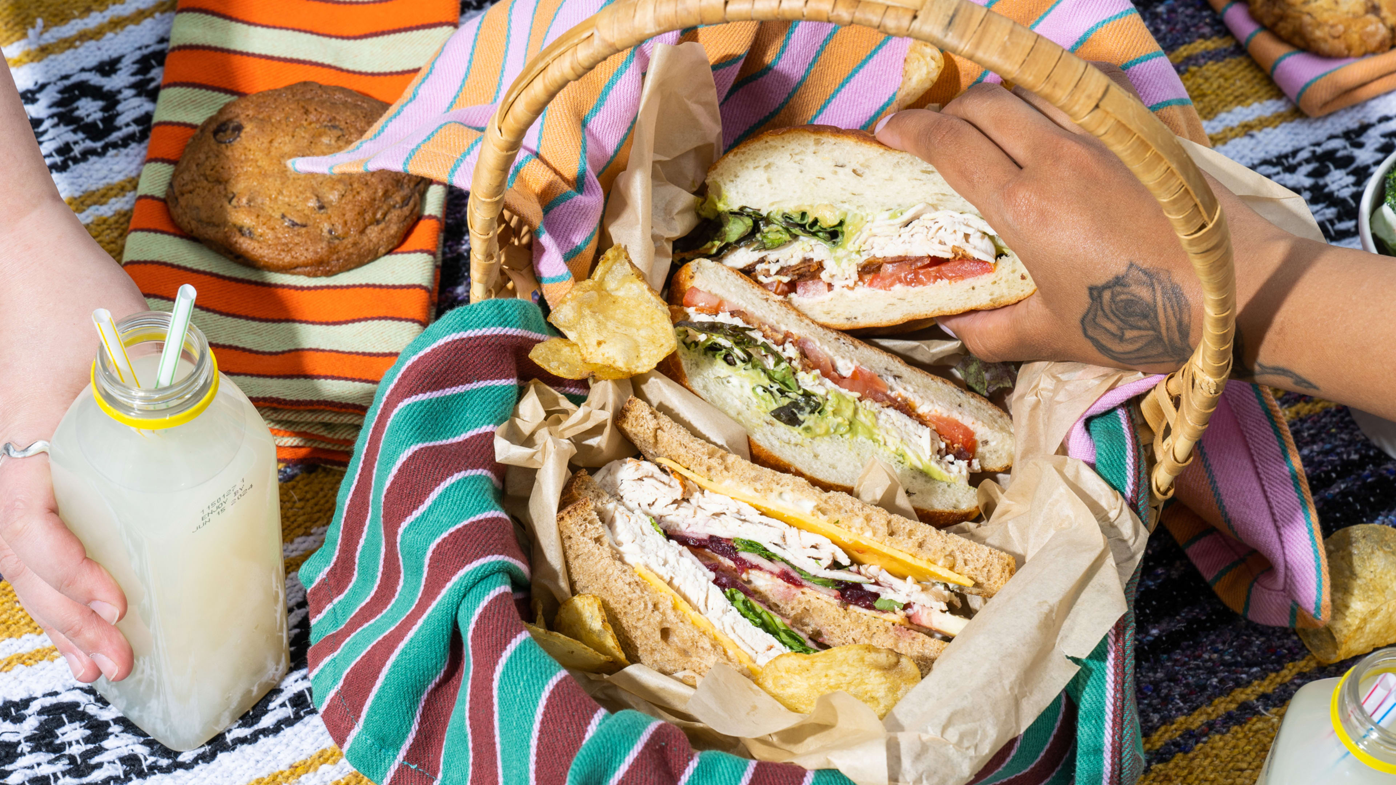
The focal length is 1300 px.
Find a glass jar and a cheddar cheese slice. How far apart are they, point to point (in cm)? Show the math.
Glass jar: at (179, 534), depth ≈ 42.7 cm
Cheddar cheese slice: at (834, 534), depth ≈ 50.0 cm
Offset across the image ≈ 22.2 cm
Depth offset = 50.0 − 42.7 = 7.3 cm
Distance = √(offset across the image² + depth offset²) = √(22.2² + 7.3²) = 23.4 cm
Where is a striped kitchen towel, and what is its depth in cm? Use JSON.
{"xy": [475, 648], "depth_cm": 44.1}
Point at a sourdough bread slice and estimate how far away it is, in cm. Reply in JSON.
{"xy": [815, 499], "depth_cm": 50.6}
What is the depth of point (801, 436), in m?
0.548
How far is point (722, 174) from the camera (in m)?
0.586
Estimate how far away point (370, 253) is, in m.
0.600
